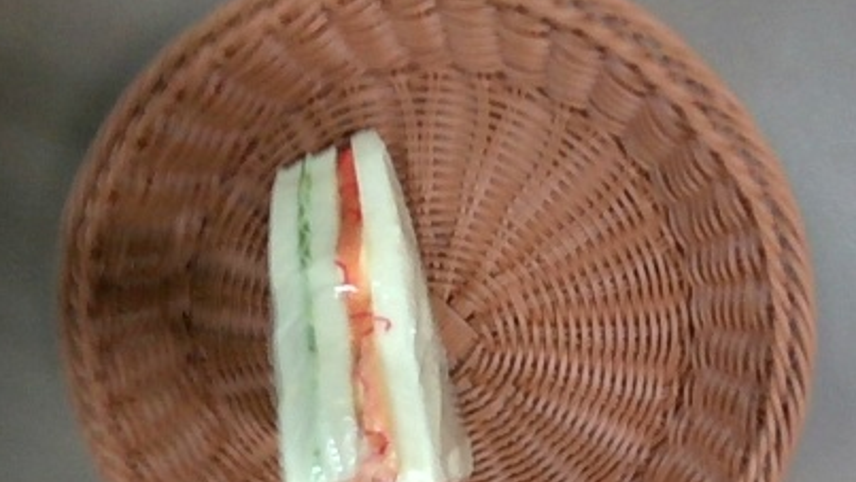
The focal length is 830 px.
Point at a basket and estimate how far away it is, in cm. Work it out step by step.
Position in the image: (604, 209)
Edges: (62, 313), (812, 313)
Size in pixels = 812 - 62 = 750 px
Actual size ≈ 28.9 cm
Distance from the camera = focal length * actual size / size in pixels = 830 * 28.9 / 750 = 32.0 cm
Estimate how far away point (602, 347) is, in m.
0.353
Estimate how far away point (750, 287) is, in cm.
31.8
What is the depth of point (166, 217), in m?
0.334
